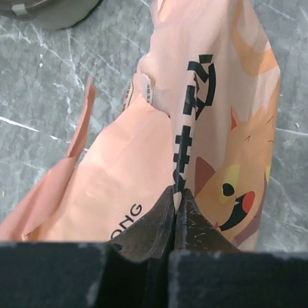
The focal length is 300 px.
Input: With 20 millimetres more along my pointing direction, would I still be short of the orange-pink cat-face pouch located at (x=208, y=89)?
A: No B: Yes
Output: B
Input: Is the orange-pink cat-face pouch located at (x=208, y=89) sitting left or right of the fingertips?
A: left B: right
Output: B
